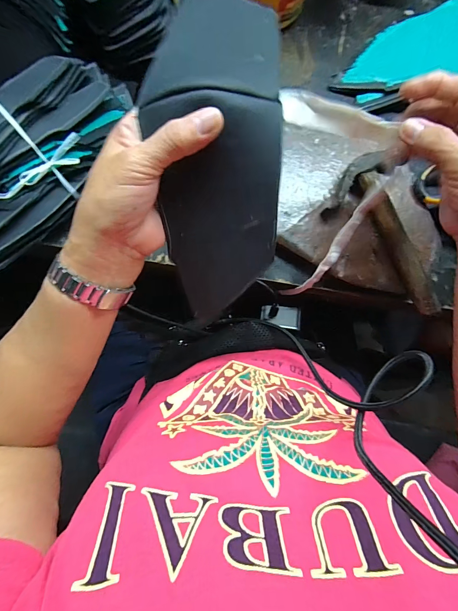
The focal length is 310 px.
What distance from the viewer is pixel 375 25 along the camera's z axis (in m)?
0.400

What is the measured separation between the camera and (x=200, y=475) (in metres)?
0.195

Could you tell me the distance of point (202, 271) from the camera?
25.6 centimetres

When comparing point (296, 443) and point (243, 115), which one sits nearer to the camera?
point (243, 115)

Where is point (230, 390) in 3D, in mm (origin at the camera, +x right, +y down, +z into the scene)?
(1, 74, 273)

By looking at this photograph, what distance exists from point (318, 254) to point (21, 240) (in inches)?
12.45

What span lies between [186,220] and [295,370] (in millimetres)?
182

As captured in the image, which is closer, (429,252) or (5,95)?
(5,95)

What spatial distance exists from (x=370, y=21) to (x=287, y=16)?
0.398 ft

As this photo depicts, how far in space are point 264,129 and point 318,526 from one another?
0.236 meters

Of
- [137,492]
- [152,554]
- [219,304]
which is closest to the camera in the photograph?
[152,554]

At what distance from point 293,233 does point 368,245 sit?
0.086 meters

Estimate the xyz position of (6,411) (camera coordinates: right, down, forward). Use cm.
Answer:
(-16.6, 7.9, 22.9)

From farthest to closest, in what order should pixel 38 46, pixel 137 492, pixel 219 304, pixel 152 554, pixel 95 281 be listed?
1. pixel 38 46
2. pixel 219 304
3. pixel 95 281
4. pixel 137 492
5. pixel 152 554

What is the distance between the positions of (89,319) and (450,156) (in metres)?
0.293

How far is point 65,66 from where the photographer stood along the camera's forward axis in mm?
295

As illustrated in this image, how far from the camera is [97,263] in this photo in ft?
0.701

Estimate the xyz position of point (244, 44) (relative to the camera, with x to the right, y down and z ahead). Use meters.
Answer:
(0.011, -0.182, 0.214)

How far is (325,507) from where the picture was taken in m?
0.185

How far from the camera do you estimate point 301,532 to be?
0.173 metres

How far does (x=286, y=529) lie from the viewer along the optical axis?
0.174m

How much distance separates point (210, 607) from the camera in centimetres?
14.2

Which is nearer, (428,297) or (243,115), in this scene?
(243,115)
